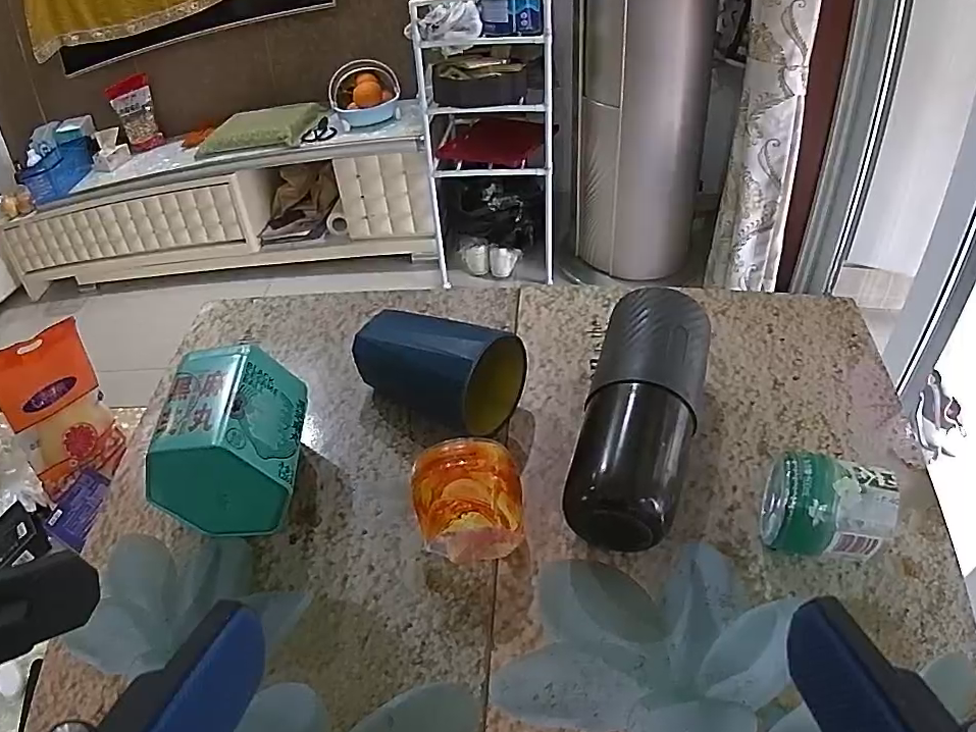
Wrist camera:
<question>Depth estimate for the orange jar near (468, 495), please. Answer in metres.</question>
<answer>0.350 metres</answer>
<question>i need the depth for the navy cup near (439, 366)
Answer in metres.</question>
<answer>0.413 metres</answer>
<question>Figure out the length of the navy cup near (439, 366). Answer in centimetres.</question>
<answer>12.9 centimetres</answer>
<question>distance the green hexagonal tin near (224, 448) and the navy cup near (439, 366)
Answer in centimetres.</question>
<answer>15.1 centimetres</answer>
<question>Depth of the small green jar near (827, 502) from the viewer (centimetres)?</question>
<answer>33.6 centimetres</answer>
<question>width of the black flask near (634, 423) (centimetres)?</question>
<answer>7.3 centimetres</answer>
